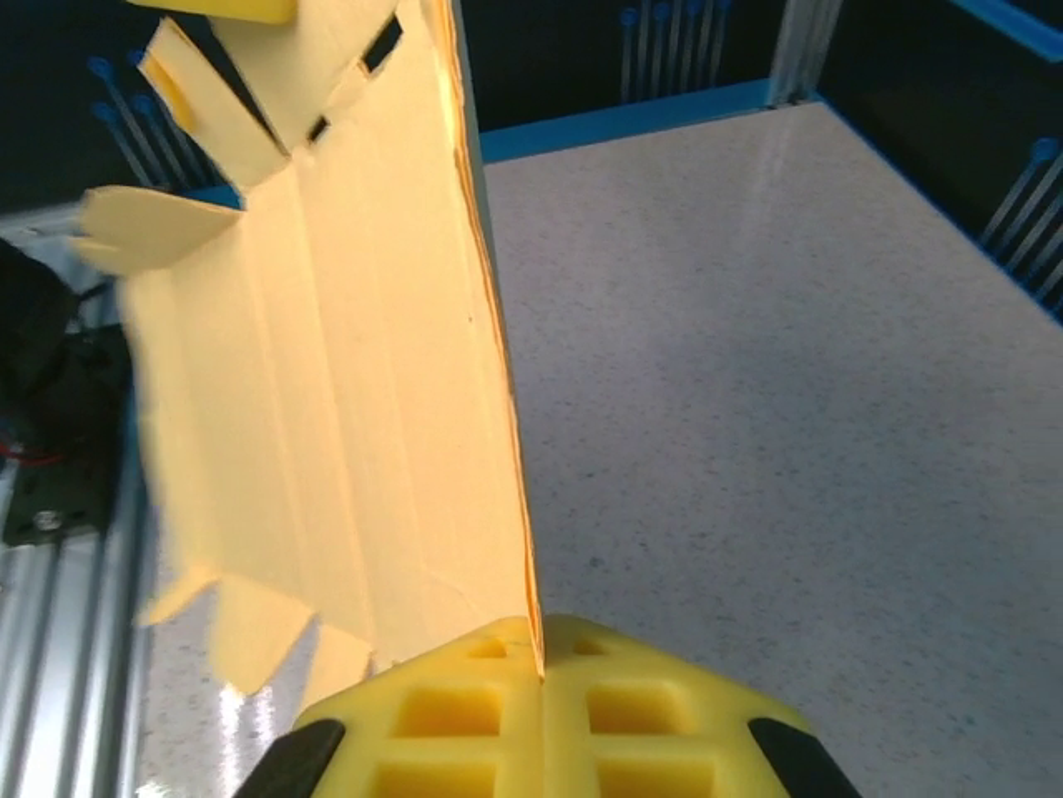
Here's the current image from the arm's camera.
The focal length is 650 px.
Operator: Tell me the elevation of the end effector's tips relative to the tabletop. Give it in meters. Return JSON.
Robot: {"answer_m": 0.300}
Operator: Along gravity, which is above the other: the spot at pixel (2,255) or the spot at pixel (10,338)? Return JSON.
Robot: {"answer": "spot at pixel (2,255)"}
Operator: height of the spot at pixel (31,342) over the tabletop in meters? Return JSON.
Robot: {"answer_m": 0.112}
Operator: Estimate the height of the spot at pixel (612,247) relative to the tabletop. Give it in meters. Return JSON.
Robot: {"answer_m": 0.000}
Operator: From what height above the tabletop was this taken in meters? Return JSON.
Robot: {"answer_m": 0.395}
